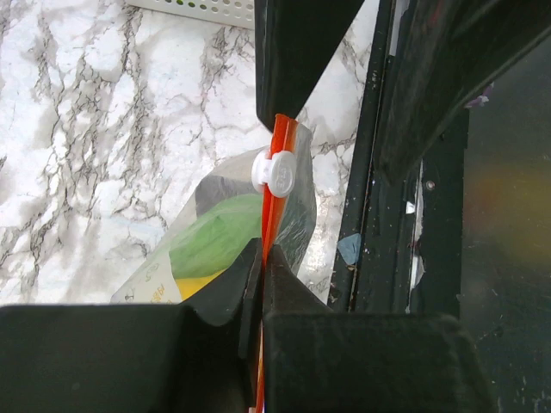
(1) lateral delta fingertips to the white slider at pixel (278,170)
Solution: 0.007 m right
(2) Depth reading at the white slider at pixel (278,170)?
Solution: 0.119 m
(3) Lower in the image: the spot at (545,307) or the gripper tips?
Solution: the spot at (545,307)
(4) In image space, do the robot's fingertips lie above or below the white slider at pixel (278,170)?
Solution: below
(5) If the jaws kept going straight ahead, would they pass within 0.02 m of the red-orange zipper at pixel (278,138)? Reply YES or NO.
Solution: NO
